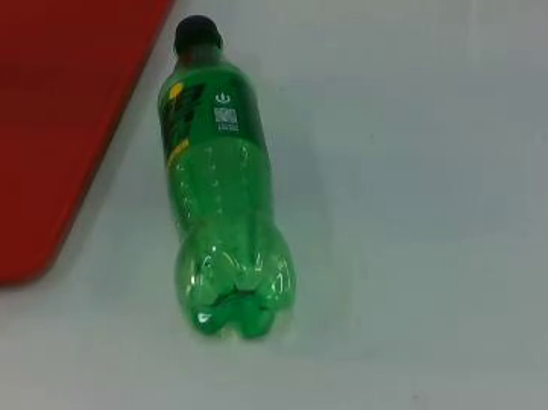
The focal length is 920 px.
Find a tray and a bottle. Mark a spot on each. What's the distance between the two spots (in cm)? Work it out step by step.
Tray: at (40, 2), depth: about 68.5 cm
Bottle: at (236, 271), depth: about 45.8 cm
Offset across the image: about 25.3 cm
Depth offset = 68.5 - 45.8 = 22.7 cm
Distance = sqrt(offset across the image^2 + depth offset^2) = sqrt(25.3^2 + 22.7^2) = 34.0 cm
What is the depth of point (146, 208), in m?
0.551
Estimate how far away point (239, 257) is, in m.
0.460
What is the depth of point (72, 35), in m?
0.658
